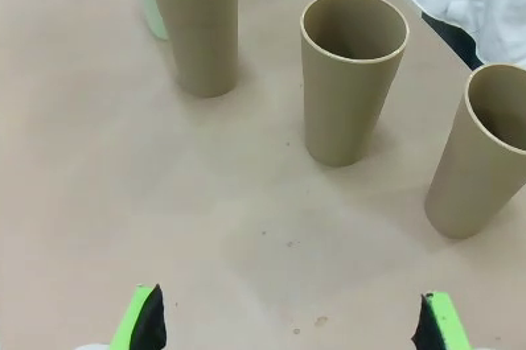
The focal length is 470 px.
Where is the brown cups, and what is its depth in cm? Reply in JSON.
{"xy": [353, 74], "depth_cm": 35.0}
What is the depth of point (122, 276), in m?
0.417
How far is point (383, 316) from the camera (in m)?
0.388
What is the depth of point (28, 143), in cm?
50.8
